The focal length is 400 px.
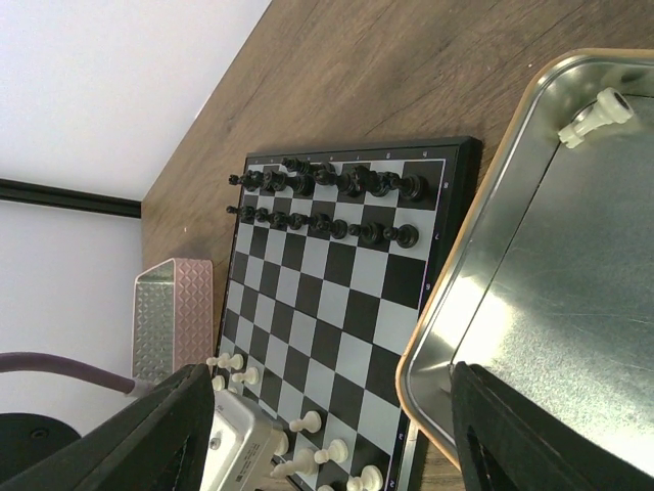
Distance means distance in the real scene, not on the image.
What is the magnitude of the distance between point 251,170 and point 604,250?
1.105 feet

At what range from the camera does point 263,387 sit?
1.229ft

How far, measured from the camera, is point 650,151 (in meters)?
0.179

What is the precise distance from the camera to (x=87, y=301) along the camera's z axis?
0.746 metres

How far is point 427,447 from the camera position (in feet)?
0.823

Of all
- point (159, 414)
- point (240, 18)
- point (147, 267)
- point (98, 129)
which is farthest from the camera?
point (147, 267)

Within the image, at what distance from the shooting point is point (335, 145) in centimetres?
33.0

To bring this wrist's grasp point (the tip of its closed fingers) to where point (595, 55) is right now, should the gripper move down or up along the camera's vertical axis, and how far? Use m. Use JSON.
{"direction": "up", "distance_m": 0.109}

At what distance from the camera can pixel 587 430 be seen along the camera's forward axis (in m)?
0.186

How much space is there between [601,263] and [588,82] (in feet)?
0.274

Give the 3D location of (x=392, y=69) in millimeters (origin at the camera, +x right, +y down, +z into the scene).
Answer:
(53, -138, 312)

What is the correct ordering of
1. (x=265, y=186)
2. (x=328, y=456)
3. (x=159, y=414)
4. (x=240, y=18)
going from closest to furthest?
(x=159, y=414), (x=328, y=456), (x=265, y=186), (x=240, y=18)

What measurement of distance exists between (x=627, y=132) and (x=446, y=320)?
12.4 cm

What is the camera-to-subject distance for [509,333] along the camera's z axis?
0.714ft

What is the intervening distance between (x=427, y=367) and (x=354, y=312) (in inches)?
3.31

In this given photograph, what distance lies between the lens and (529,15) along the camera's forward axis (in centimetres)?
23.1

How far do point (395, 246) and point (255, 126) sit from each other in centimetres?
28.2

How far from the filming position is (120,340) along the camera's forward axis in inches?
29.61

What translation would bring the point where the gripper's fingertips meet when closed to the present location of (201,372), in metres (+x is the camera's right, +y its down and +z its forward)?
(-0.031, -0.004, -0.001)

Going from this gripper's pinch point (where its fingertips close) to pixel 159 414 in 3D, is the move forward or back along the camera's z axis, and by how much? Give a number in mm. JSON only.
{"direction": "back", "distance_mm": 24}

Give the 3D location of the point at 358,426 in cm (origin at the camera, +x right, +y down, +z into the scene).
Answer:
(2.3, 12.7, 27.9)

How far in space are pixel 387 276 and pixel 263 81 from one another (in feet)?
1.042

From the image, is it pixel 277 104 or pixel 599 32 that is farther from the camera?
pixel 277 104

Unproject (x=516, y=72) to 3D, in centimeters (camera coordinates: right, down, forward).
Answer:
(11.4, -10.3, 23.4)

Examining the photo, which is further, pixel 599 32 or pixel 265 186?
pixel 265 186

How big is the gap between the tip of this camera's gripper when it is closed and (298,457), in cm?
24.9

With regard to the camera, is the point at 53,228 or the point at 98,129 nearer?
the point at 98,129
